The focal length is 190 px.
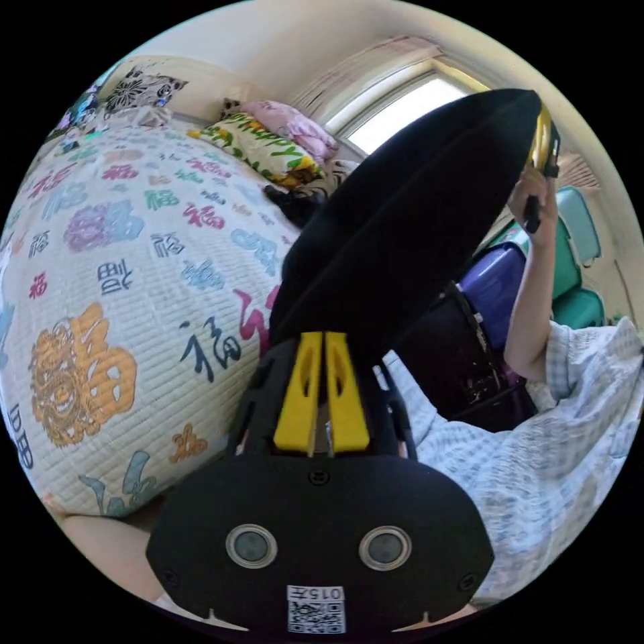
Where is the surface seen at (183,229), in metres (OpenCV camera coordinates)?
(-0.380, -0.267, 0.378)

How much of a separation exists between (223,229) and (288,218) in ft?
1.565

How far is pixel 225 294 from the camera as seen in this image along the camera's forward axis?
1.291ft

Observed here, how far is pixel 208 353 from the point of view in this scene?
0.299 m

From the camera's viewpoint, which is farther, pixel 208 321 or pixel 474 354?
pixel 474 354

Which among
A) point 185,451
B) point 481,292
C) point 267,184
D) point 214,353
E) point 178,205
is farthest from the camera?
point 267,184

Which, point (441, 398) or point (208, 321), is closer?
point (208, 321)

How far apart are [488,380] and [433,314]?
1.587 ft

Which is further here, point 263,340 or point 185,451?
point 263,340

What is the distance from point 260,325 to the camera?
42.1cm

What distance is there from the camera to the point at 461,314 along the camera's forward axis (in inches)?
31.18

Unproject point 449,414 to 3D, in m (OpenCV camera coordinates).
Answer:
(0.729, 0.498, 0.894)

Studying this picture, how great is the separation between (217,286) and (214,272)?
45 millimetres

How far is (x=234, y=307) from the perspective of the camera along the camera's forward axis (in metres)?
0.392

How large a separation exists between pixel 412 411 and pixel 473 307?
759mm

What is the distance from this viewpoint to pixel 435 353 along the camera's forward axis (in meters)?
0.897

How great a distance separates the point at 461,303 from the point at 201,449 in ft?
3.504

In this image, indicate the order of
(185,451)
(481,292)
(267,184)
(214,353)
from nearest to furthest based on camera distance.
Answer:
(185,451)
(214,353)
(481,292)
(267,184)

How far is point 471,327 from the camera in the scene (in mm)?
785

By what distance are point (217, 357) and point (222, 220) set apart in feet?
1.551

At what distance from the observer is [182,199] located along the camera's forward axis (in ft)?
1.349

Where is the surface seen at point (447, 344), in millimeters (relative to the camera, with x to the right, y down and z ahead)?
(637, 81, 862)

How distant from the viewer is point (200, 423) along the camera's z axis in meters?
0.238
